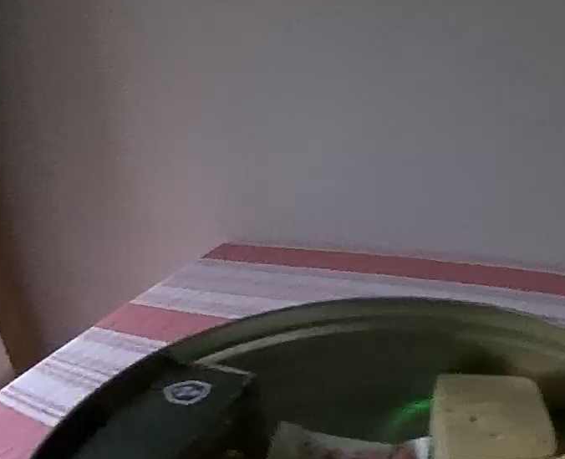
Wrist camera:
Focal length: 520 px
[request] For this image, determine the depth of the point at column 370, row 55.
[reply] 481 mm.
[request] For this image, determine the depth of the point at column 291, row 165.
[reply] 559 mm.
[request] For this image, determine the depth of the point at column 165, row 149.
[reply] 629 mm.
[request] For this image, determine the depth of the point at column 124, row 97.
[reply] 633 mm.
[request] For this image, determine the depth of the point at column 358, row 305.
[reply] 264 mm.
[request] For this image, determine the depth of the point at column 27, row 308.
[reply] 810 mm.
